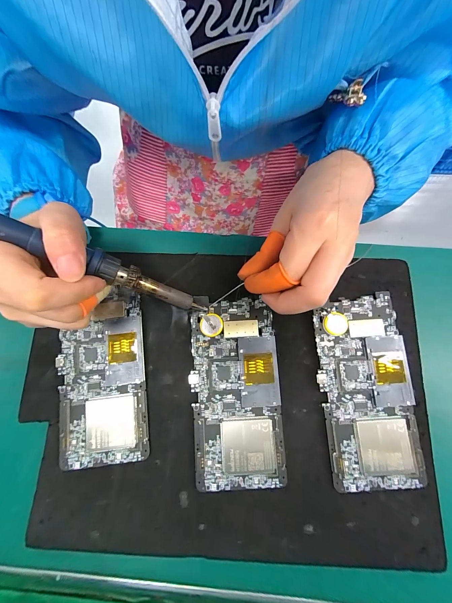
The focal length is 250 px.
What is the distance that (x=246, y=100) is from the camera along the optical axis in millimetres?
194

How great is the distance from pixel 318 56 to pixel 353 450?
11.38 inches

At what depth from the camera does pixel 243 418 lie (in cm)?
20.8

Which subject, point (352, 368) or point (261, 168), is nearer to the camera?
point (352, 368)

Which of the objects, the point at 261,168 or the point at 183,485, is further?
the point at 261,168

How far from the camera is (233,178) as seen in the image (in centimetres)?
30.6

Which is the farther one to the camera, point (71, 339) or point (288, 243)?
point (71, 339)

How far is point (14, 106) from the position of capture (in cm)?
22.1

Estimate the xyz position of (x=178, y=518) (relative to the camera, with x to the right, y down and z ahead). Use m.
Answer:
(-0.037, 0.170, 0.197)

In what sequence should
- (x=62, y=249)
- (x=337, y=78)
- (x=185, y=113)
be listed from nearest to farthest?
(x=62, y=249) → (x=337, y=78) → (x=185, y=113)

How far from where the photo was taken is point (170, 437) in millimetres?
210

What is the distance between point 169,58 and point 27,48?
11.0cm

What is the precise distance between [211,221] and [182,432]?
27.4 cm

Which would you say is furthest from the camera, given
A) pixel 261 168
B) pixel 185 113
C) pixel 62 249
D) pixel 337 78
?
pixel 261 168

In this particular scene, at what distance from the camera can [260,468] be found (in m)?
0.199

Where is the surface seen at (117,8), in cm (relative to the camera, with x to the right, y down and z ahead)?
(-7.2, -19.4, 16.7)

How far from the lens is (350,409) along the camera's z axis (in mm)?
208

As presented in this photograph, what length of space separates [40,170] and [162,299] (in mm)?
169

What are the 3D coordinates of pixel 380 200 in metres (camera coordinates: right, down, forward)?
(0.129, -0.084, 0.210)

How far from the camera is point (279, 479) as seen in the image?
199mm

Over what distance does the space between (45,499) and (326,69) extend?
0.387m

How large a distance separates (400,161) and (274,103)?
107mm

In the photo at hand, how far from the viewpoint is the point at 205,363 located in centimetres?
21.8
